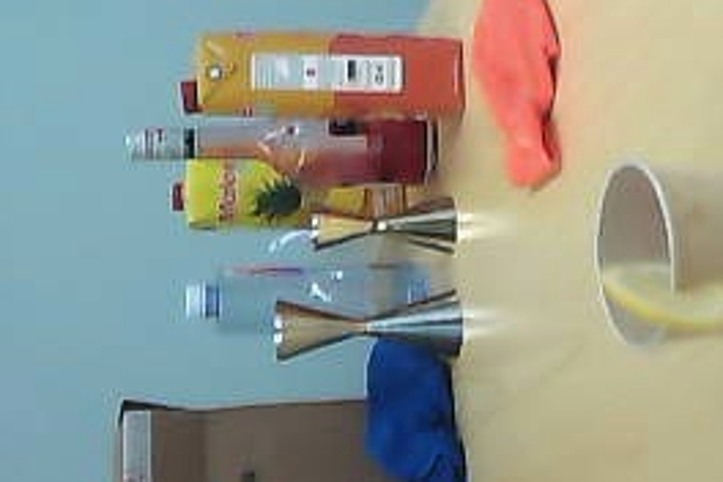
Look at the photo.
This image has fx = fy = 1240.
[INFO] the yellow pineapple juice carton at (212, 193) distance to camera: 129.7 cm.
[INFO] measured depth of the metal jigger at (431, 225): 114.0 cm.
